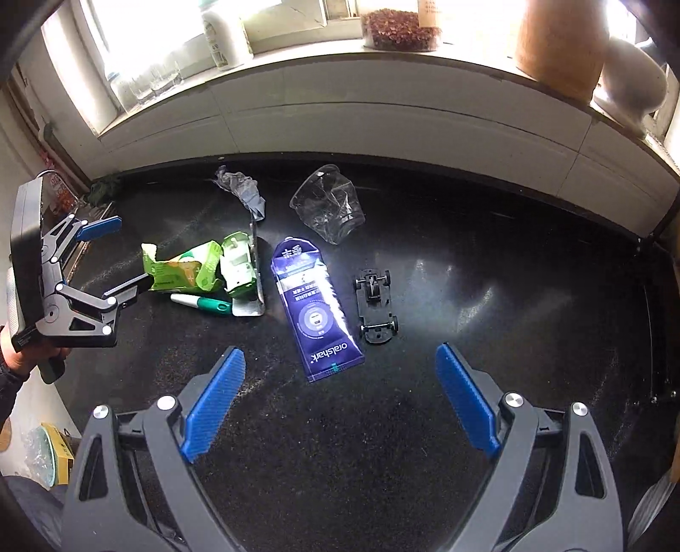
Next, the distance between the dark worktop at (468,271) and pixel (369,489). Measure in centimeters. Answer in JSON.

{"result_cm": 23.1}

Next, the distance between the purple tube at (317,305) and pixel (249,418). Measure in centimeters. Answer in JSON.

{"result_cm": 12.8}

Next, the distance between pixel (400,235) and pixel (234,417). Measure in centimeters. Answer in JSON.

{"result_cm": 25.7}

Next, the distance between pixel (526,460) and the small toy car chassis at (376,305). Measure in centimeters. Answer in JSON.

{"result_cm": 20.5}

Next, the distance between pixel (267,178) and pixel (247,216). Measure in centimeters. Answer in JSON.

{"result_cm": 7.2}

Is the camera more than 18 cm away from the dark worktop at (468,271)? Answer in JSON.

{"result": true}

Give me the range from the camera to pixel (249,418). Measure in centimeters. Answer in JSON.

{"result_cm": 20.9}

